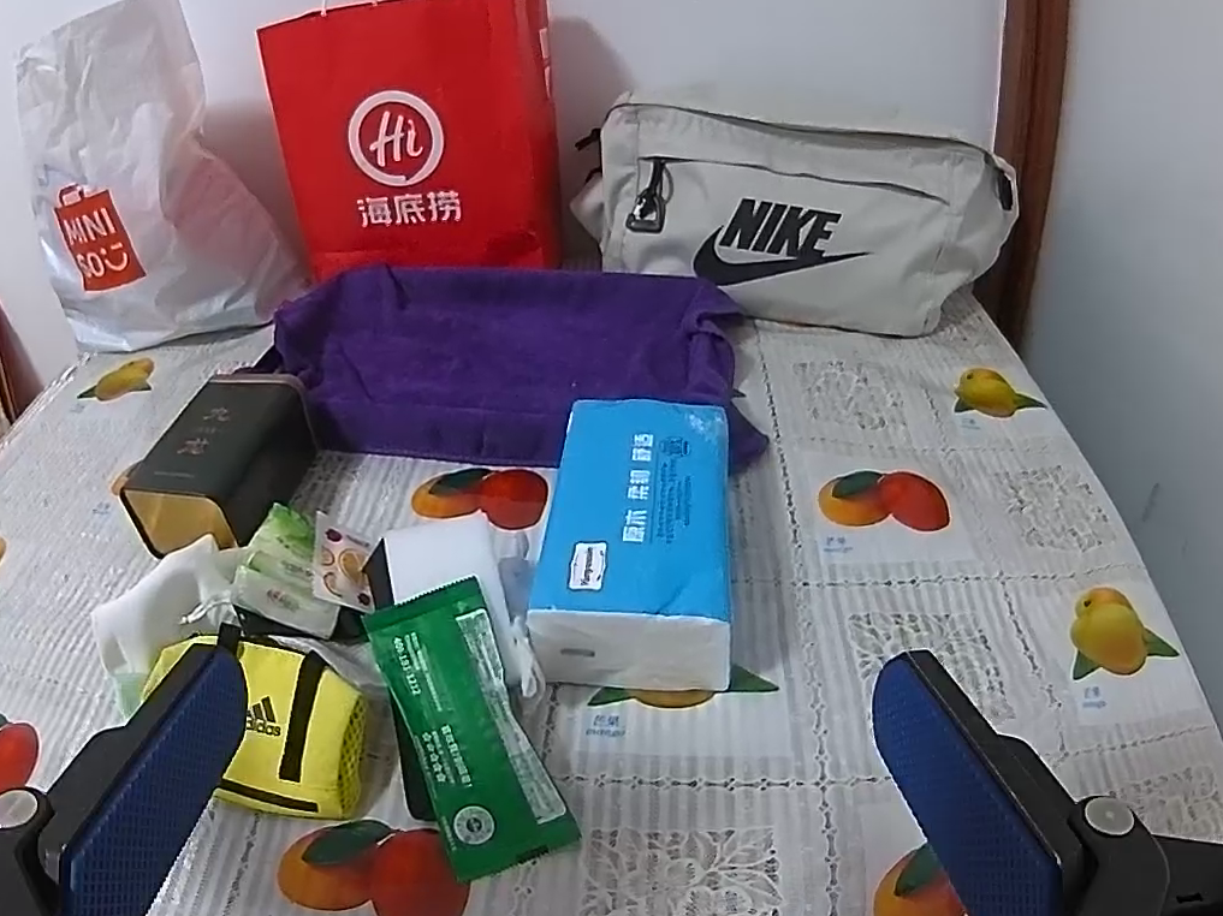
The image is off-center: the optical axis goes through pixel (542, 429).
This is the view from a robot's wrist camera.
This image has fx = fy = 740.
Question: In the camera's frame, with x forward, y left, z up, what is the (x, y, z) position of the blue tissue pack in inches?
Answer: (12.6, -1.3, -2.1)

Question: Find the green packet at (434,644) in the camera frame (x forward, y left, z up) and report its coordinates in inches.
Answer: (12.3, 2.2, -3.5)

